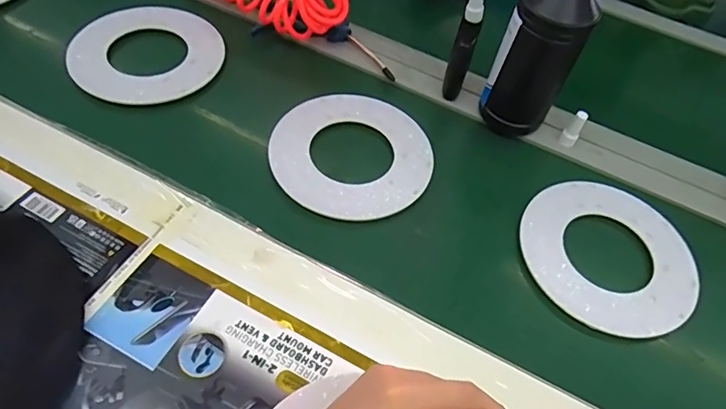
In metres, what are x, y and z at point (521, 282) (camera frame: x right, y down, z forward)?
(0.170, 0.084, 0.547)

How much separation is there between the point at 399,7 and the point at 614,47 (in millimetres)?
543

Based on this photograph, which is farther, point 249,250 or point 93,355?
point 249,250

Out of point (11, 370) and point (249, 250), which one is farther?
point (249, 250)

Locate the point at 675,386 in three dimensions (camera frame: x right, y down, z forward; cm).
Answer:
(30.0, 17.5, 48.9)

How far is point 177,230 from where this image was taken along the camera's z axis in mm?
531

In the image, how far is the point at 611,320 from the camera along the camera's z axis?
0.528 metres

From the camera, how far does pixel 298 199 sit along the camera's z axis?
21.93 inches

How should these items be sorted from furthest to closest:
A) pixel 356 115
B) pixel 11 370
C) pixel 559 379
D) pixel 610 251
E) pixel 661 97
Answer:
pixel 661 97
pixel 356 115
pixel 610 251
pixel 559 379
pixel 11 370

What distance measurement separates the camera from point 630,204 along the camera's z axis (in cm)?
61.0

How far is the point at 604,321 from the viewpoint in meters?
0.528

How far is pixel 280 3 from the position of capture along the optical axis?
68.9 cm

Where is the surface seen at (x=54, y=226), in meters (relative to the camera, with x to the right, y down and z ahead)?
(-0.315, 0.022, 0.520)

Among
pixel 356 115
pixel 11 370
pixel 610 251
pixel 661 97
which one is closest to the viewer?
pixel 11 370

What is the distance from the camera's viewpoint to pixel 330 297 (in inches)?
19.97

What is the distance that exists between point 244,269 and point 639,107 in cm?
102.1

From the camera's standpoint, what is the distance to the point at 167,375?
0.448 meters

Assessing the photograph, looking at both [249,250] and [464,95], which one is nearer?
[249,250]

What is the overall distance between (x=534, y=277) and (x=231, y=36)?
530 millimetres

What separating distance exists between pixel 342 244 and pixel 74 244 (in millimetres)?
269

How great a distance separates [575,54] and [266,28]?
1.355 feet

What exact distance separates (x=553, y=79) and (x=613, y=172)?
0.164 meters

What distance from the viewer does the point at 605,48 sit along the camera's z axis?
1117mm
